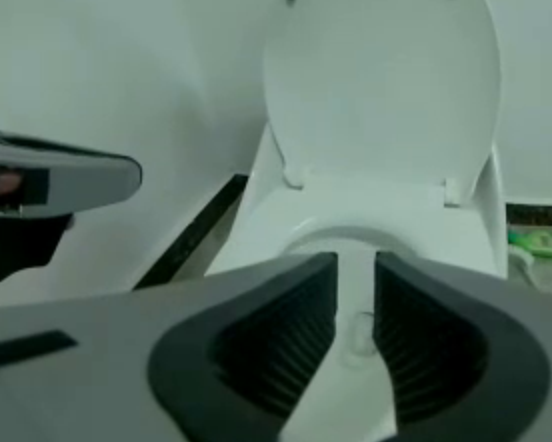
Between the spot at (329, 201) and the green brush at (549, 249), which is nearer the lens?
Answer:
the spot at (329, 201)
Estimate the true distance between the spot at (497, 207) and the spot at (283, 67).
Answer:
15.3 inches
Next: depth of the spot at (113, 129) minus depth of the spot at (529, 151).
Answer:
7.0 inches
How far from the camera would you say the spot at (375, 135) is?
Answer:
17.0 inches
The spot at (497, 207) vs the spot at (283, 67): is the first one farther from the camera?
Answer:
no
